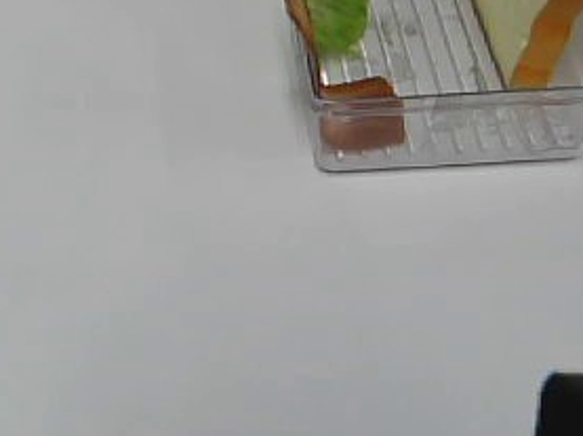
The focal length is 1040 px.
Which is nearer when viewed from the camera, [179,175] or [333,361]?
[333,361]

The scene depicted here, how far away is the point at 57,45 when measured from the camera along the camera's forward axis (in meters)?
0.52

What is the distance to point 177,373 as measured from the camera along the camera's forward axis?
40.5 cm

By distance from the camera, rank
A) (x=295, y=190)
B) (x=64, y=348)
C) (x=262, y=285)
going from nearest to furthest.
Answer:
(x=64, y=348) → (x=262, y=285) → (x=295, y=190)

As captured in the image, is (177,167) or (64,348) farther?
(177,167)

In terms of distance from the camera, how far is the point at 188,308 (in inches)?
16.69

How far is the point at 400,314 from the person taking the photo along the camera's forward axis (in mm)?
430

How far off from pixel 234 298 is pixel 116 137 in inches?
4.15

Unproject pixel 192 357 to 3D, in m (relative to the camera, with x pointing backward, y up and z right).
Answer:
(-0.410, -0.055, -0.039)

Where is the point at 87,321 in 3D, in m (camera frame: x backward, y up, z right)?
(-0.417, -0.042, -0.083)

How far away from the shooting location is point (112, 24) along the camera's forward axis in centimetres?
53.1

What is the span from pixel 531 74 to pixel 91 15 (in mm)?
221

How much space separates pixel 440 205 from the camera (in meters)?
0.47

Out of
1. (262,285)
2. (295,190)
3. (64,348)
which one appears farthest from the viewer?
(295,190)

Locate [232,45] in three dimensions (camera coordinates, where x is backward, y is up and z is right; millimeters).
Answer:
(-526, 88, -30)

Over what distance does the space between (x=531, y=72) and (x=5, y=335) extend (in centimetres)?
26.8

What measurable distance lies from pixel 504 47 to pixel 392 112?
0.10 meters

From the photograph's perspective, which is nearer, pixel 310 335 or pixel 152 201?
pixel 310 335

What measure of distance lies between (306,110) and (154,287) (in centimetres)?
12.5

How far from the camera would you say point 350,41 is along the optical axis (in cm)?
52.0

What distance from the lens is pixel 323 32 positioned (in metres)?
0.51

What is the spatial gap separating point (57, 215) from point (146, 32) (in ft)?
0.42

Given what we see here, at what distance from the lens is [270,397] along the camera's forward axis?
0.40 m
